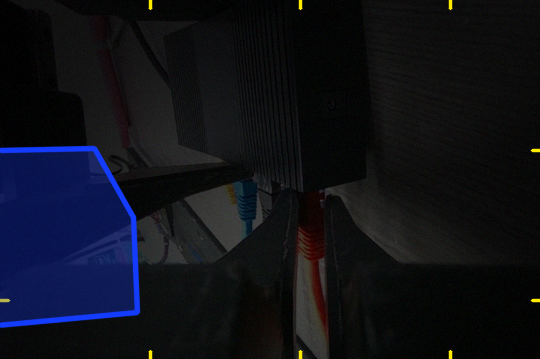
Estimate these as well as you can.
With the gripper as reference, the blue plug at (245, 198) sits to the left.
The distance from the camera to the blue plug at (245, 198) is 7.5in.
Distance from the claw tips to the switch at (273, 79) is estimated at 2.0in.
